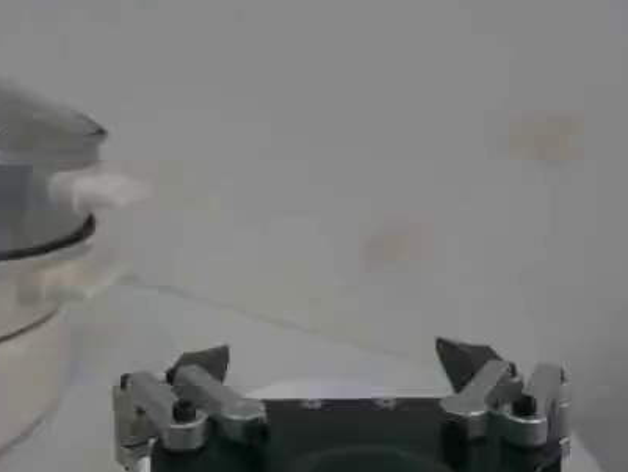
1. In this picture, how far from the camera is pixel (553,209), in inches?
25.0 inches
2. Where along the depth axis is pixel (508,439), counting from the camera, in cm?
13.1 centimeters
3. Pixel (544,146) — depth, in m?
0.621 meters
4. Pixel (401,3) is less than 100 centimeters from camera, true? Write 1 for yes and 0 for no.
1
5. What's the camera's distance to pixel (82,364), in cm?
49.5 centimeters
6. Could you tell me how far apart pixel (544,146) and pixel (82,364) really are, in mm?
563 millimeters
